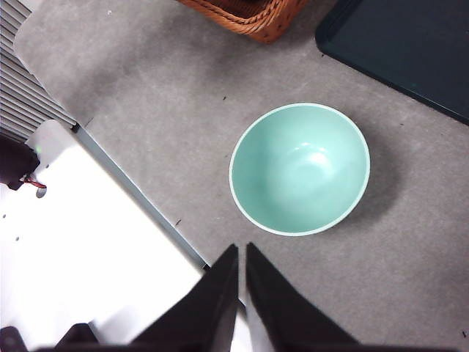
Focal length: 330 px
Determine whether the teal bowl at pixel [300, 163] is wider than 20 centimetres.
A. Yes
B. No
B
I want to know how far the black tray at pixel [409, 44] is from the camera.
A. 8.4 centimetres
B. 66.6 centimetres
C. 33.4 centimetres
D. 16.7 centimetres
C
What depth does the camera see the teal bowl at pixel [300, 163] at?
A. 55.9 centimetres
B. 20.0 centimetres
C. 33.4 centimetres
C
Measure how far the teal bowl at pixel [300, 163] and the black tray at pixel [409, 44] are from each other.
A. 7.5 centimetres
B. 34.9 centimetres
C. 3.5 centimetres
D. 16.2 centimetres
D
